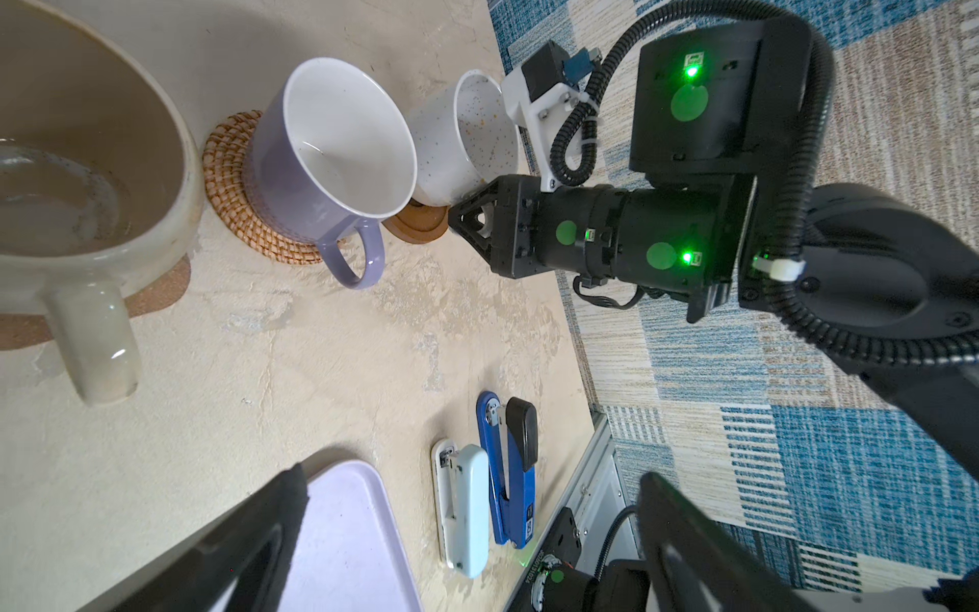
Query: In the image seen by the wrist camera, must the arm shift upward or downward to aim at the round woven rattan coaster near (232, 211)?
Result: Up
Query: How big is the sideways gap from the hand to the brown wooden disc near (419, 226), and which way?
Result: 5 centimeters to the left
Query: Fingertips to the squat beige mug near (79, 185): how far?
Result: ~24 centimeters
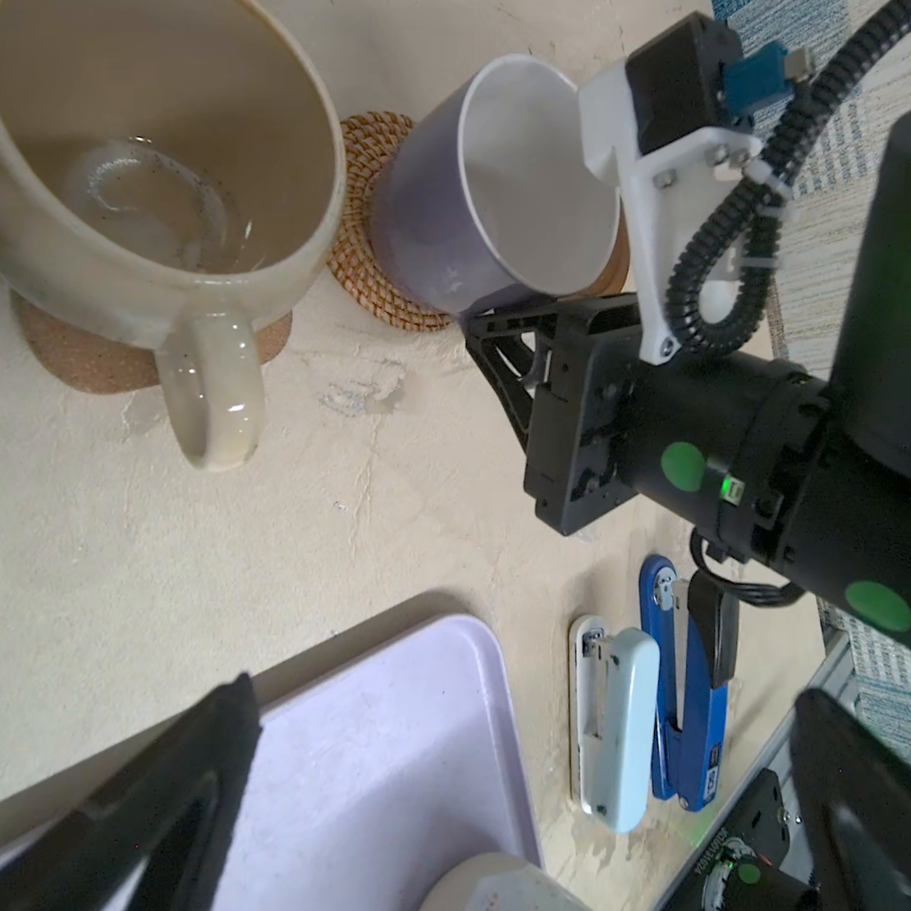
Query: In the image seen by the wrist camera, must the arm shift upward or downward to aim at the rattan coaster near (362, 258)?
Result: Up
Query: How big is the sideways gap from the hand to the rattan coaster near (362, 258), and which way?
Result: 8 centimeters to the left
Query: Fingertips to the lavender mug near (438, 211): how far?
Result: ~18 centimeters
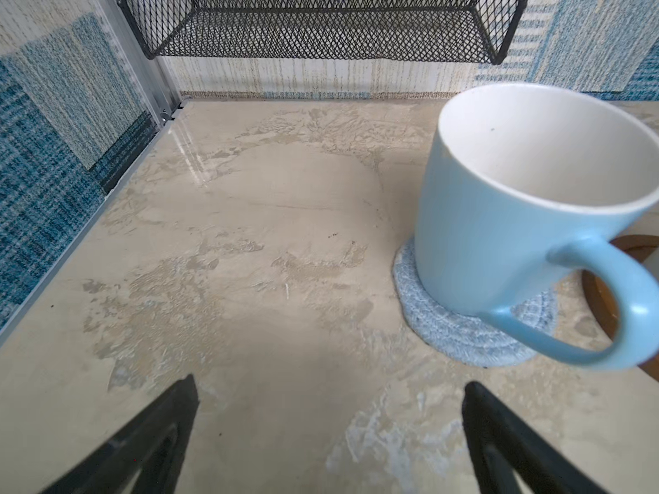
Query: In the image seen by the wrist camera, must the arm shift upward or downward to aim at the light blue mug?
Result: Up
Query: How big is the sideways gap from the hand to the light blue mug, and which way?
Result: 7 centimeters to the right
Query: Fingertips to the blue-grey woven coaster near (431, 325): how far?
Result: ~10 centimeters
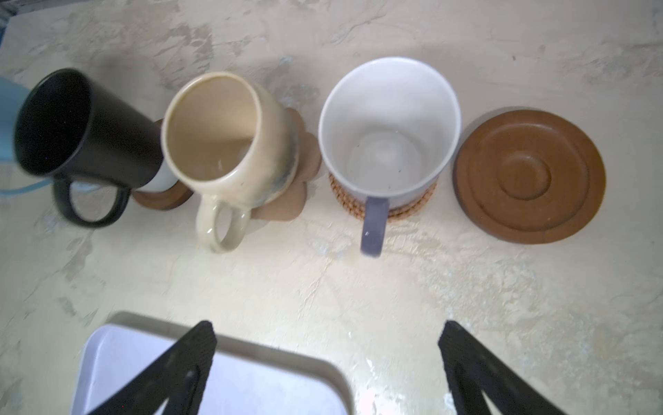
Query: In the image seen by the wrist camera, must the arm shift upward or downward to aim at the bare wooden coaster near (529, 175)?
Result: Up
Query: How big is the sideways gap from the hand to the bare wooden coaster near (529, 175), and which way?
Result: 18 centimeters to the right
